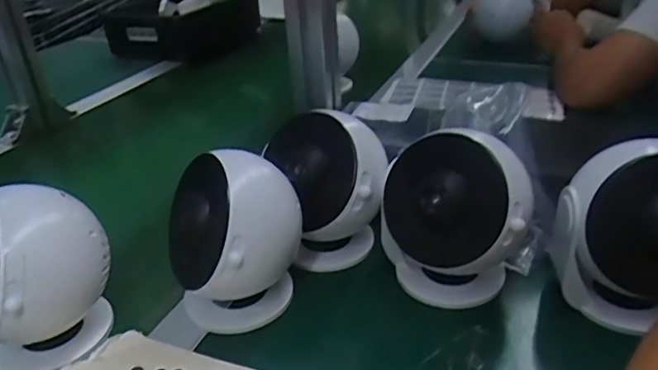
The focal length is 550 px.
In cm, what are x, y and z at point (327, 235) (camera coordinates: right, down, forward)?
(-0.1, 4.2, 45.6)

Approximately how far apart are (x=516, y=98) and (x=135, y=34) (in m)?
0.796

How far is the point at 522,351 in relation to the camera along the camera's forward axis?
0.388 meters

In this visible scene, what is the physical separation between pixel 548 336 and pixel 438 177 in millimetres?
137

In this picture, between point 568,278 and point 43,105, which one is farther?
point 43,105

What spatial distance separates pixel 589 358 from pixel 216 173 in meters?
0.287

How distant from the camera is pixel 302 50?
56.0 centimetres

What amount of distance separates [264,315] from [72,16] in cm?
142.0

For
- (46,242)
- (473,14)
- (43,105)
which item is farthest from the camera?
(473,14)

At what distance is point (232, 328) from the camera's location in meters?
0.416

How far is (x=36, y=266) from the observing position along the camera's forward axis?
35.0cm

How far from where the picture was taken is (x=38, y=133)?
0.788 metres

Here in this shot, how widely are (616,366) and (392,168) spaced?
0.682 feet

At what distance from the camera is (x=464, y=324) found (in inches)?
15.85

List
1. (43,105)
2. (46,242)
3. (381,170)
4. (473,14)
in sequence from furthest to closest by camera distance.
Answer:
(473,14), (43,105), (381,170), (46,242)

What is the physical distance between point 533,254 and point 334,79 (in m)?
0.264

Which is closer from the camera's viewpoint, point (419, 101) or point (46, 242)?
point (46, 242)

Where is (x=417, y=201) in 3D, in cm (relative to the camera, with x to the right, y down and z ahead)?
(6.4, 1.2, 40.4)

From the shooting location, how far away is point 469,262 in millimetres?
389

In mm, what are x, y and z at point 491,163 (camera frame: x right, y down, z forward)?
(112, -15, 383)

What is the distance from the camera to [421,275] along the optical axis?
1.472ft

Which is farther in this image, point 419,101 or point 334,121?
point 419,101

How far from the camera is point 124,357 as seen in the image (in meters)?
0.388
